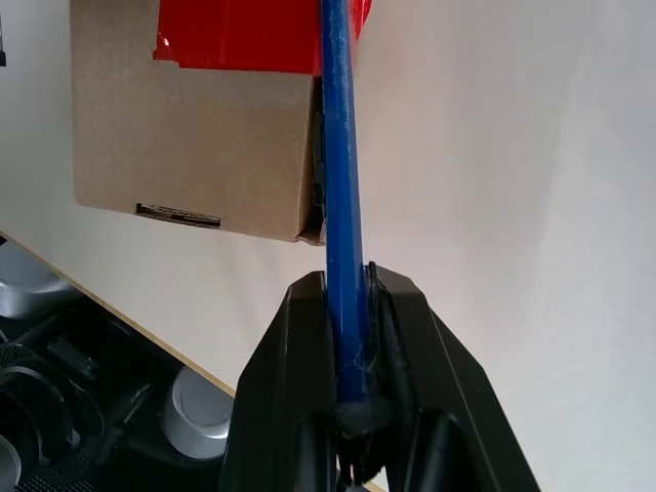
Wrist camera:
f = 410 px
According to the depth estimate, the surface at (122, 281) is 23 centimetres from the camera.
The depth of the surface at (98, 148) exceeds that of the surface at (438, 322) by 7 centimetres.
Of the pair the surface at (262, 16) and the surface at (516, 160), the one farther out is the surface at (516, 160).
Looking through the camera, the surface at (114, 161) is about 14 centimetres away.
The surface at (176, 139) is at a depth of 13 centimetres.
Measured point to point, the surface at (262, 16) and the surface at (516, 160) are 12 centimetres apart.
